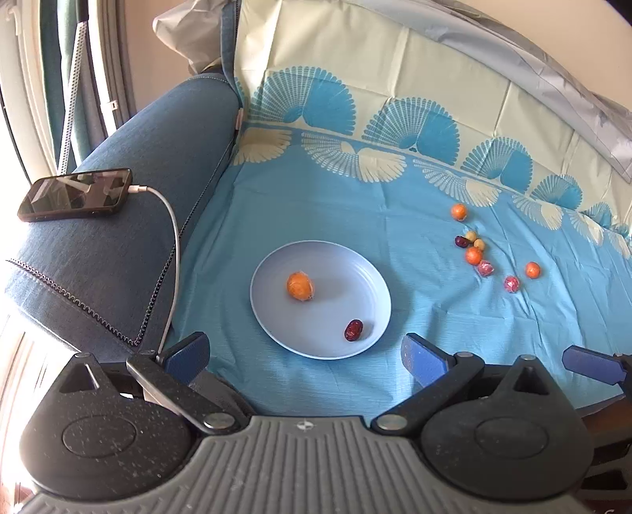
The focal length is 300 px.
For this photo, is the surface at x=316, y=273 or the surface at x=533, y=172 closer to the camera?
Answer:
Going with the surface at x=316, y=273.
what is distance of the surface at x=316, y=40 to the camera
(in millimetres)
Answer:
Maybe 539 mm.
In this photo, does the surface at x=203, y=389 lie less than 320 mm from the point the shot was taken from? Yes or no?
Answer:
yes
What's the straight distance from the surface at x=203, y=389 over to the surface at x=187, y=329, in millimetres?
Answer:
Close to 110 mm.
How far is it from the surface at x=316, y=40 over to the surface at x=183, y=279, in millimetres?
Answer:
Close to 594 mm.
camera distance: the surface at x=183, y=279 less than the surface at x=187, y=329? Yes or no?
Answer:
no
